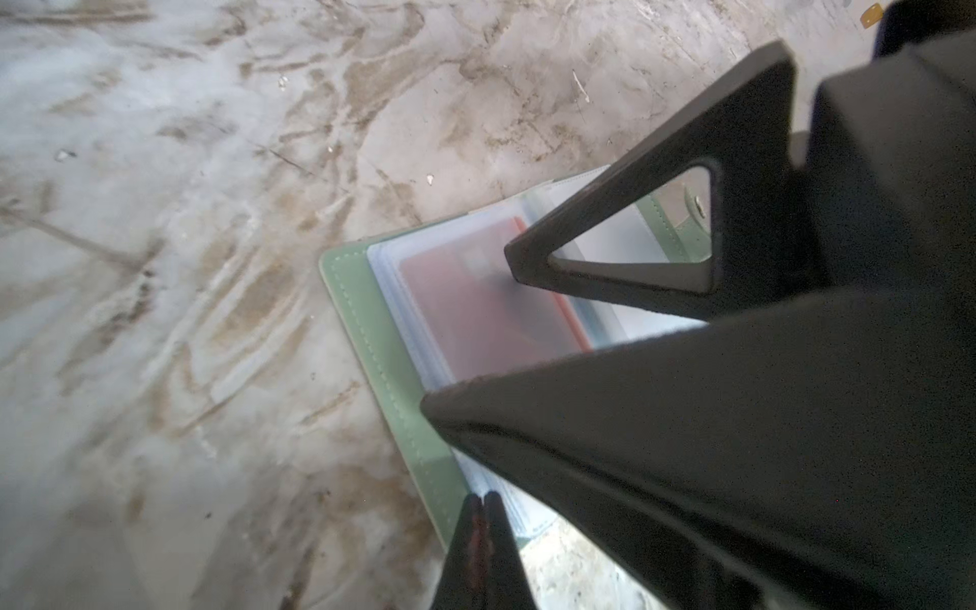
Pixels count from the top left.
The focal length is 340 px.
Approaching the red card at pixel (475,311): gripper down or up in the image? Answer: up
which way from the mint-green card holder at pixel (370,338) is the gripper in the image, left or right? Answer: right
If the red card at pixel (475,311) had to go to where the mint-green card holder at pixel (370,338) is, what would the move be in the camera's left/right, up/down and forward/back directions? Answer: left 3.4 cm; down 0.8 cm; back 0.7 cm
